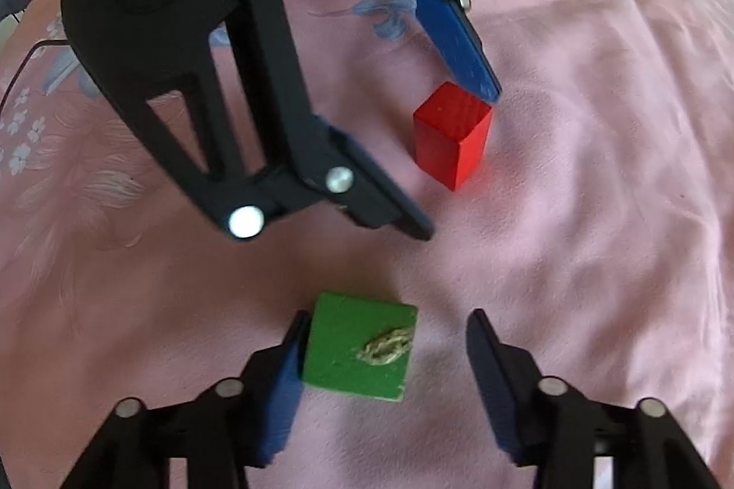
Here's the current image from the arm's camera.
Input: What's the actual width across the green cube?
(A) 2.2 in
(B) 4.2 in
(C) 0.6 in
(D) 1.1 in
Output: D
Input: How far does the green cube lie from the point of view of this shot?
(A) 3.8 in
(B) 2.0 in
Output: A
